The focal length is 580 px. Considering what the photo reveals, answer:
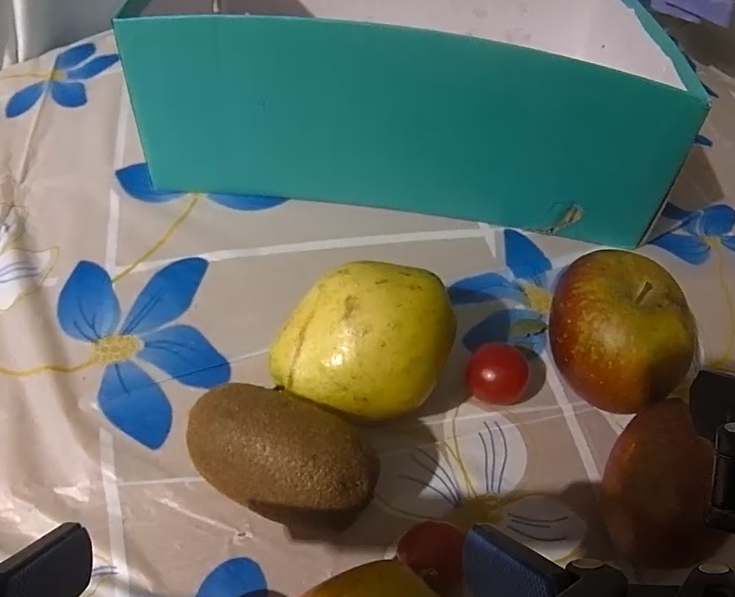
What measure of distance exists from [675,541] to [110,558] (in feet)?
0.694

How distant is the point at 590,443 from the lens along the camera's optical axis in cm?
24.1

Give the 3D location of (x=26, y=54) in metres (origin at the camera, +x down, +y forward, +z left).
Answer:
(-0.226, 0.410, 0.281)

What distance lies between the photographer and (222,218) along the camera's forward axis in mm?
300

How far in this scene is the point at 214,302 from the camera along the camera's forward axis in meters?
0.266

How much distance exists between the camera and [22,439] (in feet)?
0.694

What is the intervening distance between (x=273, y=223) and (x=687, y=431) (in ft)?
0.722

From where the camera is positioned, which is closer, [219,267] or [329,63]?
[329,63]

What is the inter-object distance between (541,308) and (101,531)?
22.6 centimetres

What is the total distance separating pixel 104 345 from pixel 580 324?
0.207 m

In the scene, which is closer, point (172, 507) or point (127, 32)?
point (172, 507)

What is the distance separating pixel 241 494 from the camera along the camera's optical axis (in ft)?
0.616

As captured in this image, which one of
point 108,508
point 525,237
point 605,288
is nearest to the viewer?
point 108,508

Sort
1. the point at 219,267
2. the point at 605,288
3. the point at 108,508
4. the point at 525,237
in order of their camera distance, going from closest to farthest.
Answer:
the point at 108,508
the point at 605,288
the point at 219,267
the point at 525,237

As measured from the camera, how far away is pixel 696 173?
1.269 feet

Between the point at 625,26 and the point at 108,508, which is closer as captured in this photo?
the point at 108,508

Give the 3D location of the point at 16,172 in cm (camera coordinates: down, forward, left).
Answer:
(-8.9, 31.8, 21.8)

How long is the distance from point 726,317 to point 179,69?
32.2 centimetres

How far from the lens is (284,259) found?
286 millimetres

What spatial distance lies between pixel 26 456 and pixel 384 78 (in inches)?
8.93

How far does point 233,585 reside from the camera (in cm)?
18.9

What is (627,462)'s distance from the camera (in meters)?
0.195

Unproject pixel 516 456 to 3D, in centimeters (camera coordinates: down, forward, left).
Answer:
(6.4, 23.3, -6.4)
